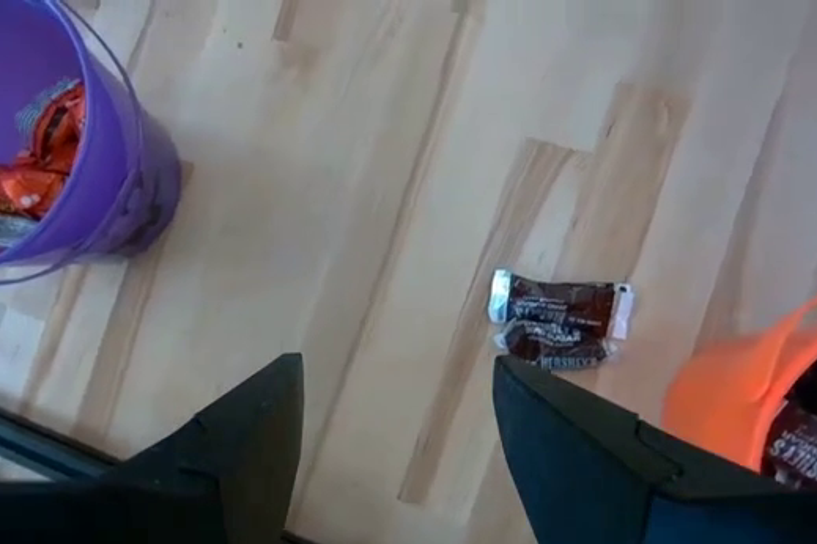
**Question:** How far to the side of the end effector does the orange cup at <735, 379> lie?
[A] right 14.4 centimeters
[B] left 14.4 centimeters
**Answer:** A

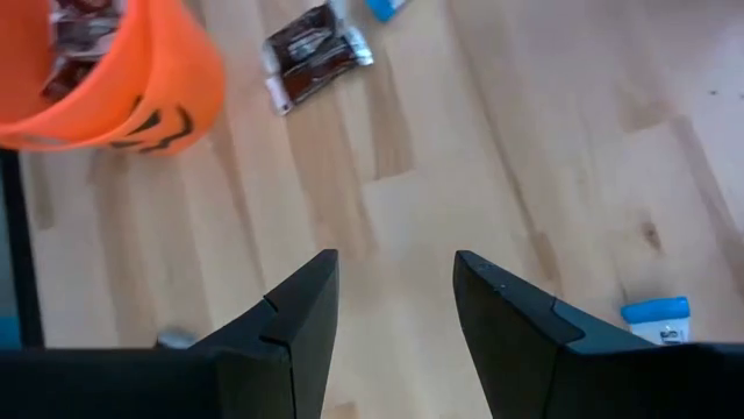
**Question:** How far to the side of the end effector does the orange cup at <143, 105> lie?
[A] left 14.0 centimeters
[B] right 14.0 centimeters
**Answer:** A

